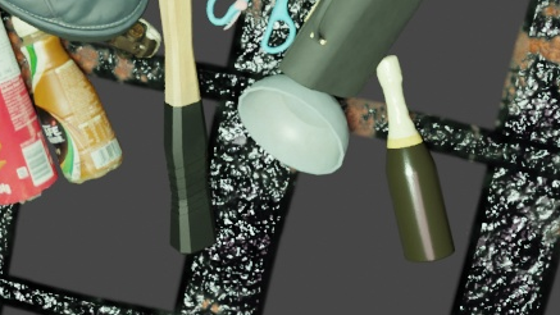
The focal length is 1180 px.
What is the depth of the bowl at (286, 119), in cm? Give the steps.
Opposite edges: (238, 100), (347, 148)
Actual span ≈ 10.6 cm
Span in pixels = sqrt((347 - 238)^2 + (148 - 100)^2) = 119 px
Depth = focal length * actual span / span in pixels = 1180 * 10.6 / 119 = 105.1 cm
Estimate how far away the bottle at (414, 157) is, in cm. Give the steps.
Opposite edges: (386, 57), (431, 262)
Actual span ≈ 18.9 cm
Span in pixels = sqrt((431 - 386)^2 + (262 - 57)^2) = 210 px
Depth = focal length * actual span / span in pixels = 1180 * 18.9 / 210 = 106.2 cm
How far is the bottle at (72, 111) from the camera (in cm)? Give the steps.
Opposite edges: (17, 18), (84, 182)
Actual span ≈ 16.5 cm
Span in pixels = sqrt((84 - 17)^2 + (182 - 18)^2) = 177 px
Depth = focal length * actual span / span in pixels = 1180 * 16.5 / 177 = 110.0 cm
